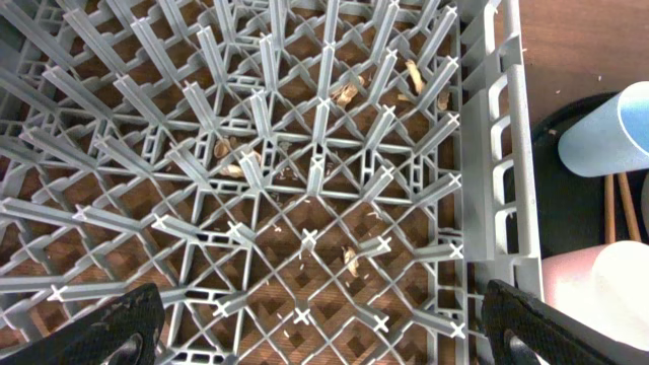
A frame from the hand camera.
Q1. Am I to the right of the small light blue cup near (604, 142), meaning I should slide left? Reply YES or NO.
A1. NO

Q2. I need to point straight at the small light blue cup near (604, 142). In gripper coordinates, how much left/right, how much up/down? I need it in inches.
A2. 10.3 inches right, then 1.1 inches down

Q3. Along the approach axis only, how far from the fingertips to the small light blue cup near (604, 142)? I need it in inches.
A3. ~8.6 inches

